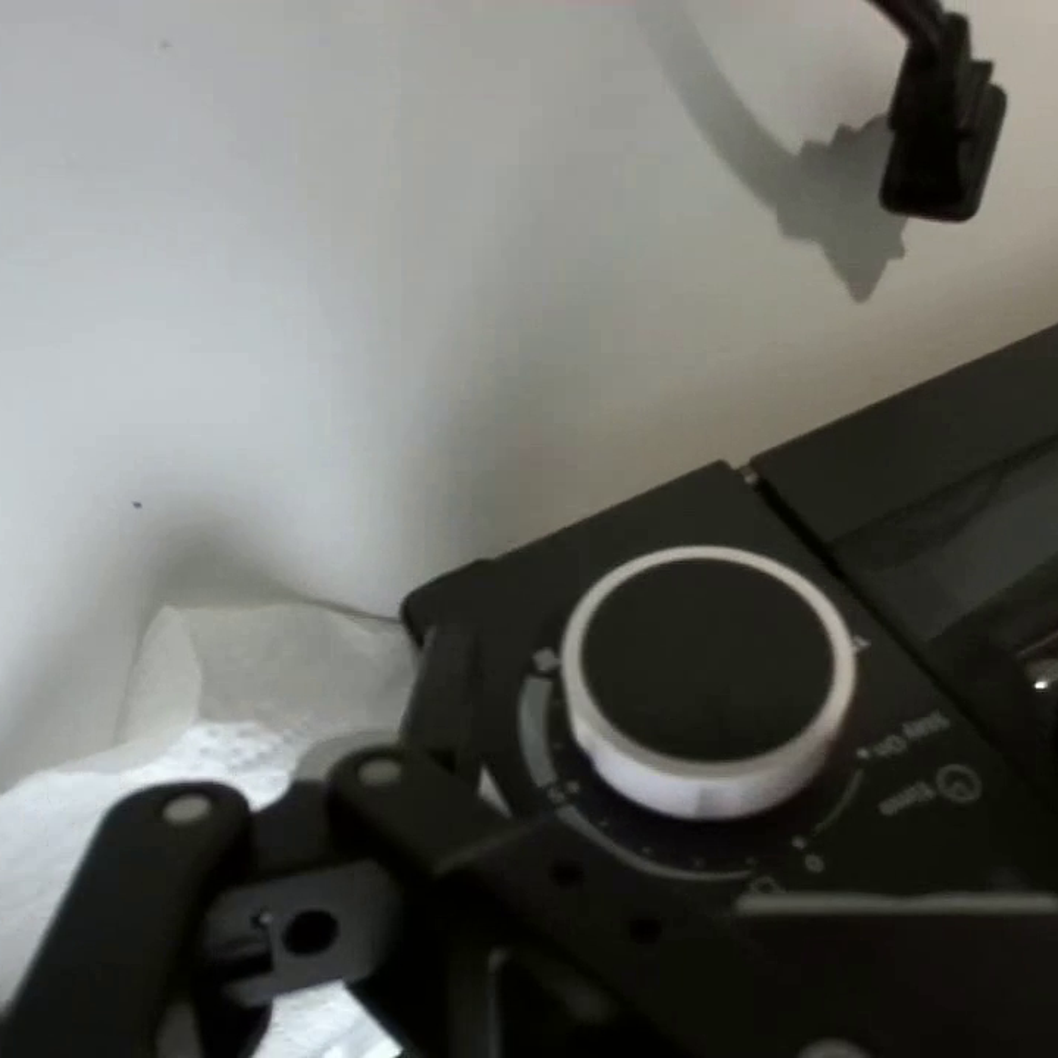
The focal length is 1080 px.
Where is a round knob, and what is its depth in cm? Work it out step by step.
Position in the image: (706, 651)
Endpoints: (563, 683), (853, 683)
Apparent size = 853 - 563 = 290 px
Real size: about 4.2 cm
Depth = focal length * real size / apparent size = 1080 * 4.2 / 290 = 15.6 cm
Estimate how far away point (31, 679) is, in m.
0.191
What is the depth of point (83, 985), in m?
0.084
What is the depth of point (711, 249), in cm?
20.8
